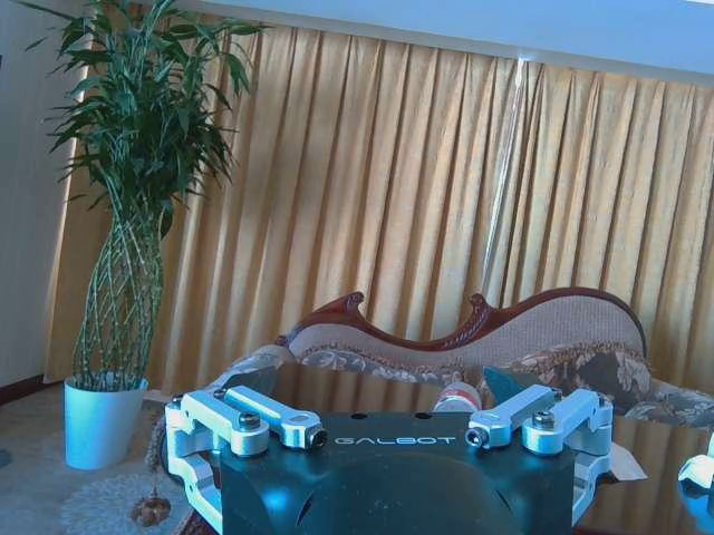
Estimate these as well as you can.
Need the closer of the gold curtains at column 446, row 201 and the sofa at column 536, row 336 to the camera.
the sofa

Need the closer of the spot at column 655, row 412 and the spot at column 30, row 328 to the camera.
the spot at column 655, row 412

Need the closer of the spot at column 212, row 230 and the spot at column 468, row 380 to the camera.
the spot at column 468, row 380

